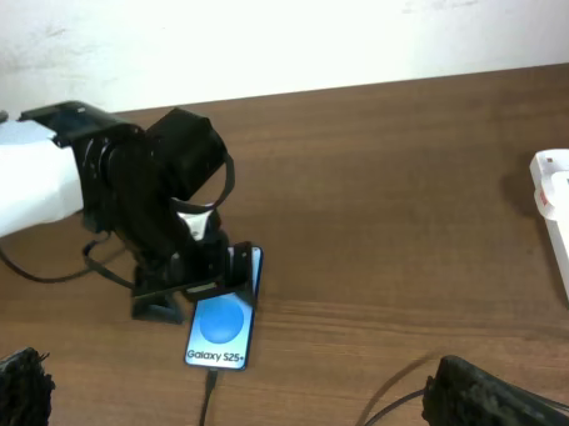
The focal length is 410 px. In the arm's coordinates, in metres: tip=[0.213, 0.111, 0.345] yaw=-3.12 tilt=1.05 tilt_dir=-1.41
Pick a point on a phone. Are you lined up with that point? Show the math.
Phone: at (218, 344)
Where the gripper would land if lowered vertically: below the picture
Error right in the picture ≈ -0.114 m
Error up in the picture ≈ 0.127 m
Picture right, in the arm's axes = (cos(yaw), sin(yaw)) = (cos(-3.12), sin(-3.12)) = (-1.000, -0.022)
Picture up, in the arm's axes = (-sin(yaw), cos(yaw)) = (0.022, -1.000)
Move = error right × picture right + error up × picture up = -0.114 × (-1.000, -0.022) + 0.127 × (0.022, -1.000) = (0.117, -0.124) m
Target = tip + move = (0.213, 0.111) + (0.117, -0.124) = (0.330, -0.013) m
Distance to move = √(0.117² + (-0.124)²) = 0.170 m
Lined up (within 0.02 m)? 0.170 ≥ 0.02, so no
